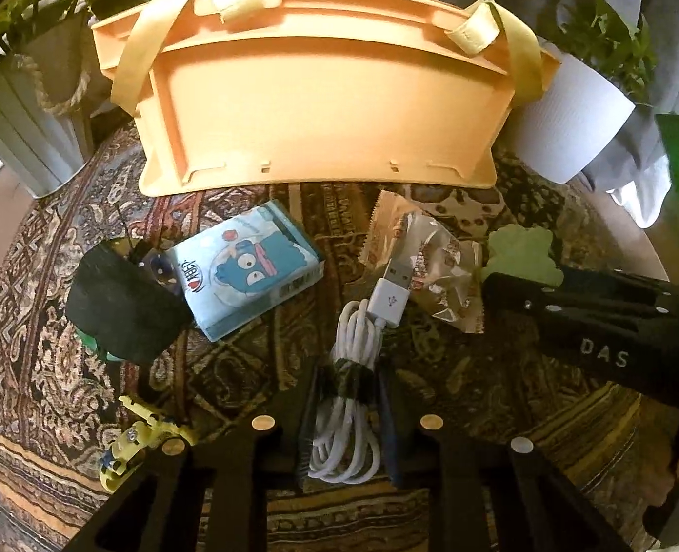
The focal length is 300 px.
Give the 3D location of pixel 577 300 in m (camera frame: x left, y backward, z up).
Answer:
(-0.104, -0.100, -0.009)

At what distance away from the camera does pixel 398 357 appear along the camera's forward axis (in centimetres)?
15.3

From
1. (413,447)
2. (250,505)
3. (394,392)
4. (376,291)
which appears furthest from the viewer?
(376,291)

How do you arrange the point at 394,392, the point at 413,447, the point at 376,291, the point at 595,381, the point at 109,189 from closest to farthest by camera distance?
the point at 413,447
the point at 394,392
the point at 376,291
the point at 595,381
the point at 109,189

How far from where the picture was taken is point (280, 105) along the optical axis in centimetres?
16.2

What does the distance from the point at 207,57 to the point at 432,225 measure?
0.158m

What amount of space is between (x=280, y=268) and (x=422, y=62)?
148mm

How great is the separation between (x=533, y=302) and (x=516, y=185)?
190 mm

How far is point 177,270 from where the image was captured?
0.135 meters

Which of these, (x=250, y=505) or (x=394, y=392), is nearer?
(x=250, y=505)

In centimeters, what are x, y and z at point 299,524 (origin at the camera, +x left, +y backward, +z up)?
(1.9, -10.2, -11.3)

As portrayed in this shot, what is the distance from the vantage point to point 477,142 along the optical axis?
0.652 feet

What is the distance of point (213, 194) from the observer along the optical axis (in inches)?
7.88

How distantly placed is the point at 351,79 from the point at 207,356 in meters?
0.176

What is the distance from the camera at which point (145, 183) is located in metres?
0.176

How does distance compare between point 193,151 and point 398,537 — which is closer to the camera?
point 398,537

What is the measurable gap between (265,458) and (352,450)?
40mm

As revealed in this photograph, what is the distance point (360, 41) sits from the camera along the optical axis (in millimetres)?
129

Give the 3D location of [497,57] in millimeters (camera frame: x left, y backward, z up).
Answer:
(-92, -124, 131)

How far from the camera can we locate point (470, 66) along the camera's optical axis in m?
0.142

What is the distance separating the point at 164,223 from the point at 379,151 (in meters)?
0.163

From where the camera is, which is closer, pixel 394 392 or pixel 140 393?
pixel 394 392

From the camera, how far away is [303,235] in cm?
15.6
